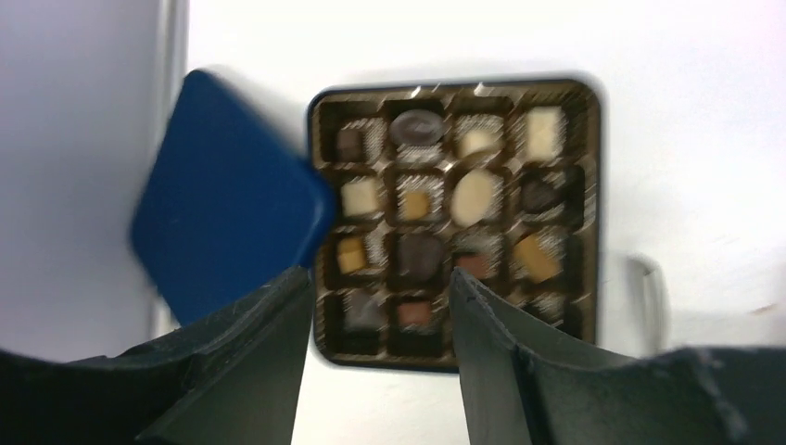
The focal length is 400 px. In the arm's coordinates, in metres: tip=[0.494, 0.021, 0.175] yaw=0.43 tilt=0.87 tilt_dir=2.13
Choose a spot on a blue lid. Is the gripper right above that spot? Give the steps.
Blue lid: pixel (233, 220)
Spot straight below the gripper: (414, 247)
Error right in the image: about -0.127 m
Error up in the image: about 0.018 m
Image right, in the arm's axes = (cos(yaw), sin(yaw)) = (cos(0.43), sin(0.43)) = (0.909, 0.417)
Image up, in the arm's axes = (-sin(yaw), cos(yaw)) = (-0.417, 0.909)
Move = error right * image right + error up * image up = -0.127 * (0.909, 0.417) + 0.018 * (-0.417, 0.909) = (-0.123, -0.037) m
Target = tip + move = (0.494, 0.021) + (-0.123, -0.037) = (0.371, -0.016) m
Distance to move = sqrt((-0.123)^2 + (-0.037)^2) = 0.128 m
Lined up (within 0.02 m)? 0.128 >= 0.02, so no
